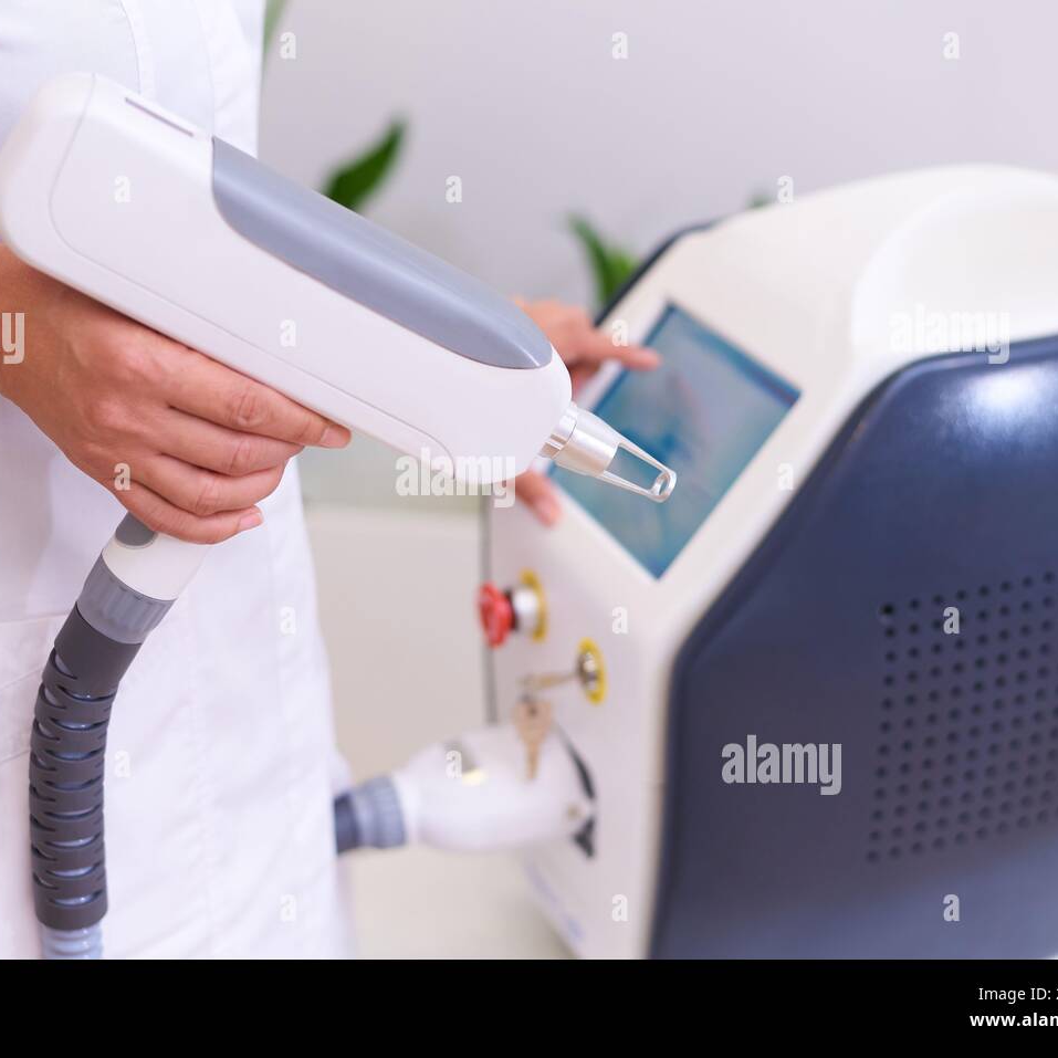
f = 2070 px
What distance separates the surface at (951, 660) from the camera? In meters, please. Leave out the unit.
1.196
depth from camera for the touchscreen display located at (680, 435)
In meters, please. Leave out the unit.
1.319
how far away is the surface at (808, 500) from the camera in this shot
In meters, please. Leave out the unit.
1.172
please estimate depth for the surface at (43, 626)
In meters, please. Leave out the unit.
1.099
